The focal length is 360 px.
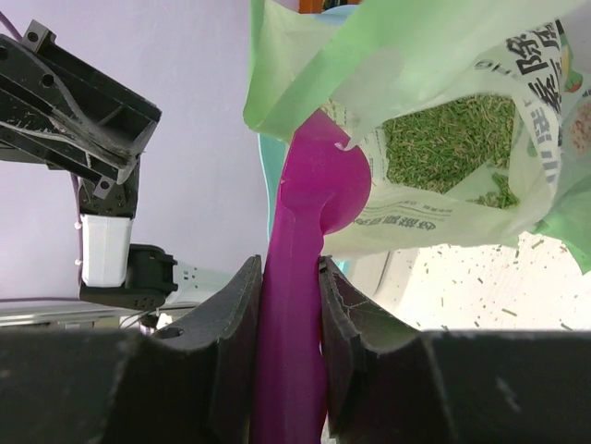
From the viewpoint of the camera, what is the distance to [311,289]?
0.404 feet

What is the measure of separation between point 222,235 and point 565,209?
85.0 centimetres

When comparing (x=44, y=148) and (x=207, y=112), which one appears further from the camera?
(x=207, y=112)

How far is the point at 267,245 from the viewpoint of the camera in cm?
107.8

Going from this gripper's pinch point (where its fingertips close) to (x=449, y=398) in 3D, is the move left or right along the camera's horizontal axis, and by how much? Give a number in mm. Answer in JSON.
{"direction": "right", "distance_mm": 16}

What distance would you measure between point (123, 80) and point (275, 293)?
0.814 m

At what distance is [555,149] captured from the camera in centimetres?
16.8

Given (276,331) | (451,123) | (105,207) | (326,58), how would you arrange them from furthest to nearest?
(105,207)
(451,123)
(326,58)
(276,331)

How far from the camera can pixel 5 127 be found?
0.733 feet

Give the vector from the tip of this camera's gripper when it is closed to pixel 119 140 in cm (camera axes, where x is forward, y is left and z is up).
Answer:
(4.4, 9.3, 6.2)

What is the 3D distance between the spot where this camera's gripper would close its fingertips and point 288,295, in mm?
30

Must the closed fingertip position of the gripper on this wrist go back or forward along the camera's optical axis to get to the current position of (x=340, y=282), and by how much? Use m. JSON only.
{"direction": "back", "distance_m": 0.038}

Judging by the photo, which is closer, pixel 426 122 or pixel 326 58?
pixel 326 58

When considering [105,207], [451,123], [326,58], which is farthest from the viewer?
[105,207]

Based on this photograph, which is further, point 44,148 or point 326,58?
point 44,148

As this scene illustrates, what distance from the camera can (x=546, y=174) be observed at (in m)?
0.173

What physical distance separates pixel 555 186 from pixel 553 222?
0.146 m

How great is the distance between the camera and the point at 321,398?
101 millimetres

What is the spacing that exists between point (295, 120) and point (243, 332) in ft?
0.425

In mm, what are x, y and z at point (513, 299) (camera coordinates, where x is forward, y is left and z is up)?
(354, -216, -75)

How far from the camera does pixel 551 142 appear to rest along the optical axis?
0.168 meters

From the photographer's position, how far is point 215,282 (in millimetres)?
653

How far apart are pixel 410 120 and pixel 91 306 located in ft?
3.197

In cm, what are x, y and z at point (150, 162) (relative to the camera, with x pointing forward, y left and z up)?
(86.6, 34.8, 14.7)

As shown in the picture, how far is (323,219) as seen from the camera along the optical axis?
0.167 metres

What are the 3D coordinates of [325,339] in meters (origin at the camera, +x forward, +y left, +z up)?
(0.105, -0.009, -0.034)
